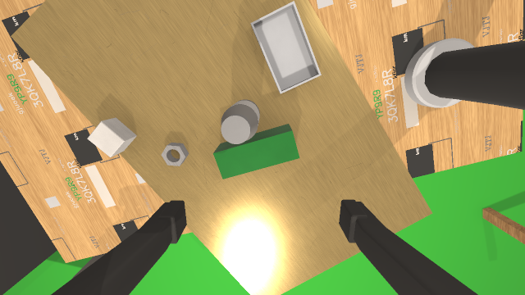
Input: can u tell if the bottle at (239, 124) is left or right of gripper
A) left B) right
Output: A)
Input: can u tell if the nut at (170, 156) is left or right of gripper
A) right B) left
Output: B)
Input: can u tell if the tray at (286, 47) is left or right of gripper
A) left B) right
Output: B)
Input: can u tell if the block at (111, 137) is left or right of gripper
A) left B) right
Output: A)
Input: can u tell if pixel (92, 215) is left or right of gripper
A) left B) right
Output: A)
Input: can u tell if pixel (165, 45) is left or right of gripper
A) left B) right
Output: A)
